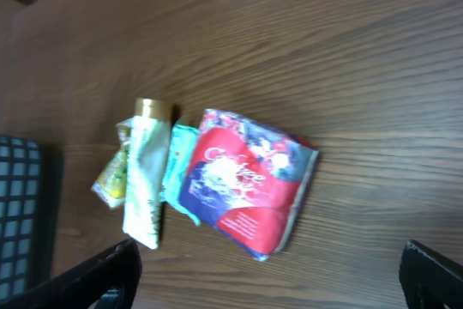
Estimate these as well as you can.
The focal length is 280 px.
Operator: The packet at (252, 162) is to the right of the end effector, true? Write 1 for yes and 0 for no.
Robot: 0
Operator: The gold cap at (152, 108) is to the right of the end effector, true? Write 1 for yes and 0 for no.
Robot: 0
Operator: how far in front of the tool tip is the gold cap at (152, 108), along the approach
Reply in plain English.
Robot: About 29.4 centimetres, forward only.
Operator: Along the gripper's pointing direction, would the packet at (252, 162) lie beyond a 30 centimetres advance? Write 1 for yes and 0 for no.
Robot: 0
